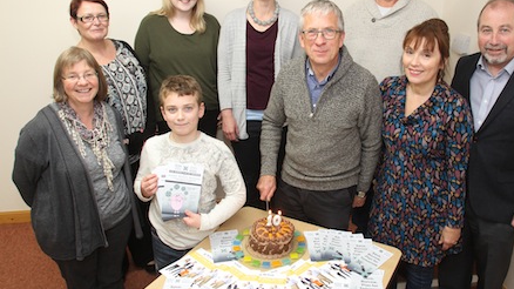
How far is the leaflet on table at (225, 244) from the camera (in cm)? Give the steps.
Edge pixels: (223, 230), (223, 262)
Real size ≈ 13.0 cm
Size in the image = 262 − 230 = 32 px
Focal length ≈ 410 px
Depth = focal length × real size / size in the image = 410 × 13.0 / 32 = 166.6 cm
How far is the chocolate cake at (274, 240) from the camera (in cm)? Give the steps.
Edge pixels: (248, 237), (293, 237)
Real size ≈ 18.2 cm
Size in the image = 293 − 248 = 45 px
Depth = focal length × real size / size in the image = 410 × 18.2 / 45 = 165.8 cm
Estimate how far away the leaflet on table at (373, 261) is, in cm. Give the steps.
Edge pixels: (354, 272), (381, 247)
Real size ≈ 14.4 cm
Size in the image = √((381 − 354)² + (272 − 247)²) = 37 px
Depth = focal length × real size / size in the image = 410 × 14.4 / 37 = 159.6 cm
